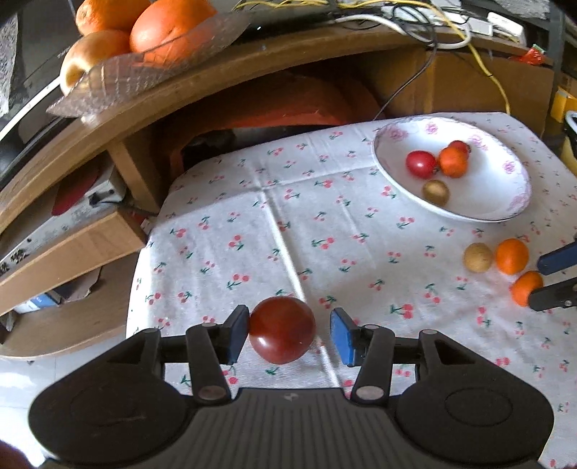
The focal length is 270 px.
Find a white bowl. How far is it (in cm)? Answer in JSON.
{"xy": [493, 191], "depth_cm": 22.4}
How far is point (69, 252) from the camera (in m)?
0.229
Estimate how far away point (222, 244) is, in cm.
24.2
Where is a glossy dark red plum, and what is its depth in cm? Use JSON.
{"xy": [283, 328], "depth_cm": 14.1}
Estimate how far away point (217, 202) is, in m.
0.277
